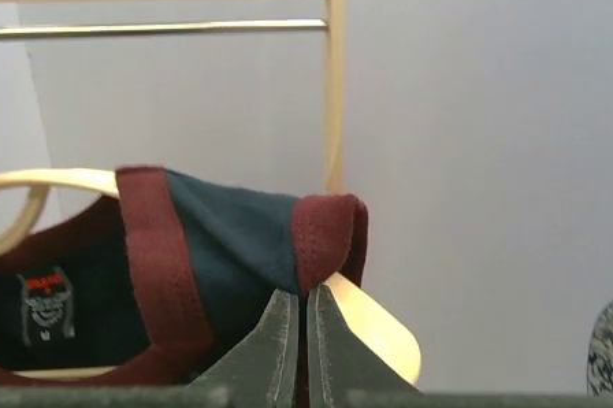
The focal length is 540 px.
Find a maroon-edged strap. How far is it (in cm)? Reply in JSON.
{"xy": [162, 271], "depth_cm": 15.0}
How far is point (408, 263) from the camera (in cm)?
63.7
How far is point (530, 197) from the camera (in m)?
0.553
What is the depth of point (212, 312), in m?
0.150
